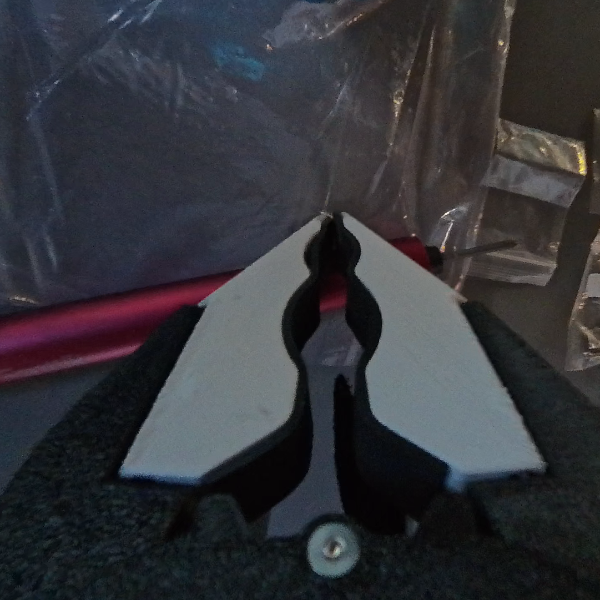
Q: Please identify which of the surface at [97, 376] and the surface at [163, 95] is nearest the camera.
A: The surface at [163, 95] is nearer.
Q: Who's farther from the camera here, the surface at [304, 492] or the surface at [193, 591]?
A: The surface at [304, 492] is further.
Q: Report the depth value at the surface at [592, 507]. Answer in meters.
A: I'd estimate 0.059 metres.
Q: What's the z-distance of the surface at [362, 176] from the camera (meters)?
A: Maybe 0.151 metres.
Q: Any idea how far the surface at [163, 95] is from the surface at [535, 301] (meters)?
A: Best guess: 0.156 metres.
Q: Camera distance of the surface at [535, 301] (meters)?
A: 0.173 metres.
